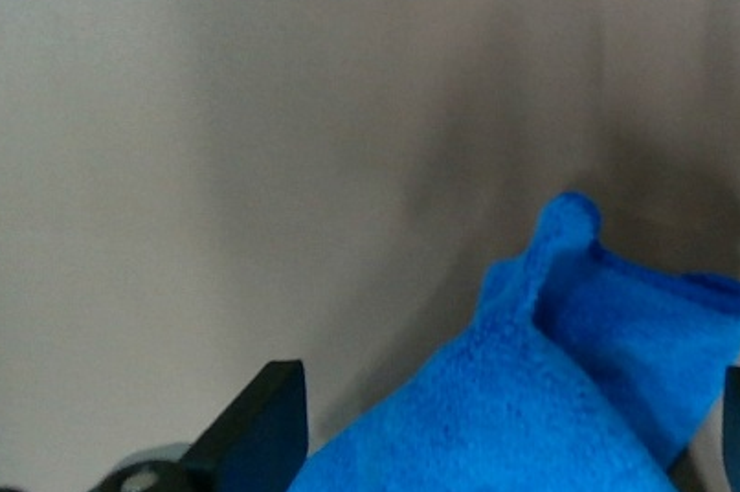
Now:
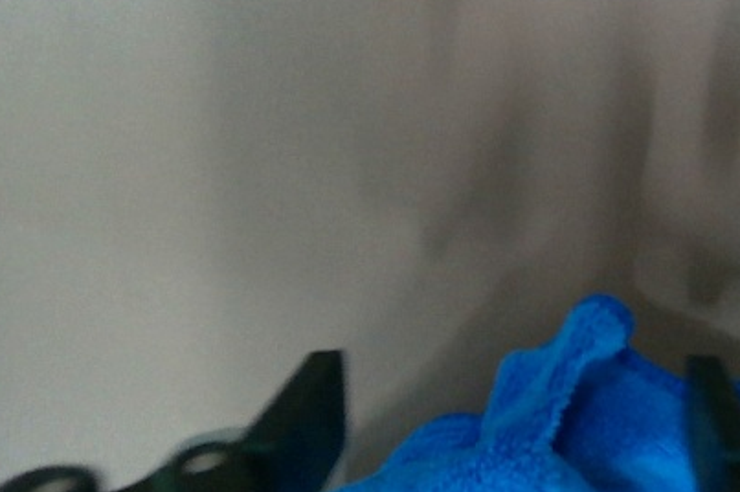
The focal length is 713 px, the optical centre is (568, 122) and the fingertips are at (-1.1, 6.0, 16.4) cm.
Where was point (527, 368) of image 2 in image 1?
[509, 269]
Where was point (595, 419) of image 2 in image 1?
[577, 309]
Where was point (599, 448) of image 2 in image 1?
[583, 334]
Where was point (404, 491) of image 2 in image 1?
[409, 391]
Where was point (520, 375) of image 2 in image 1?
[503, 276]
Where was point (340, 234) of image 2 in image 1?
[329, 200]
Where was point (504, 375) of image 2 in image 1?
[488, 279]
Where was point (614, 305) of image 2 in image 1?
[580, 199]
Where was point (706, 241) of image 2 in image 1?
[668, 157]
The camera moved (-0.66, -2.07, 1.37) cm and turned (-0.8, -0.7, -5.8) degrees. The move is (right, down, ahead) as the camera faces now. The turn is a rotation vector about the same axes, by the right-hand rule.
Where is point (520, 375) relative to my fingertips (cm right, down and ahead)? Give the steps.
Match in image 1: (503, 276)
Lens distortion: small
Without the rotation = (503, 276) rotated by (0.8, 0.7, 5.8) degrees = (497, 259)
Parallax in y = 259 − 375 = -116 px
Pixels from centre = 259 − 122 = 137 px
Depth = (focal length × move down − pixels from centre × move ahead) ÷ parallax = (713 × (-2.07) − 137 × 1.37) ÷ (-116) = (-1475.91 − 187.69) ÷ (-116) = -1663.6 ÷ (-116) = 14.3 cm
Right of the camera = (x − centre x) × depth ÷ focal length = (520 − 568) × 14.3 ÷ 713 = -1.0 cm
Down from the camera = (y − centre y) × depth ÷ focal length = (375 − 122) × 14.3 ÷ 713 = 5.1 cm
From the fingertips = (right, down, depth) − fingertips = (-1.0, 5.1, 14.3) − (-1.1, 6.0, 16.4) = (0.1, -0.9, -2.1) cm
If I closed now, would that point be between the fingertips? maybe
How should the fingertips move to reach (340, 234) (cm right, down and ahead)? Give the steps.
Match in image 1: (329, 200)
Lens distortion: small
Without the rotation = (329, 200) rotated by (0.8, 0.7, 5.8) degrees = (333, 166)
Parallax in y = 166 − 234 = -68 px
Pixels from centre = 166 − 122 = 44 px
Depth = (focal length × move down − pixels from centre × move ahead) ÷ parallax = (713 × (-2.07) − 44 × 1.37) ÷ (-68) = (-1475.91 − 60.28) ÷ (-68) = -1536.19 ÷ (-68) = 22.6 cm
Right of the camera = (x − centre x) × depth ÷ focal length = (340 − 568) × 22.6 ÷ 713 = -7.2 cm
Down from the camera = (y − centre y) × depth ÷ focal length = (234 − 122) × 22.6 ÷ 713 = 3.6 cm
From the fingertips = (right, down, depth) − fingertips = (-7.2, 3.6, 22.6) − (-1.1, 6.0, 16.4) = (-6.1, -2.4, 6.2) cm
If I closed now, would that point be between the fingertips? no
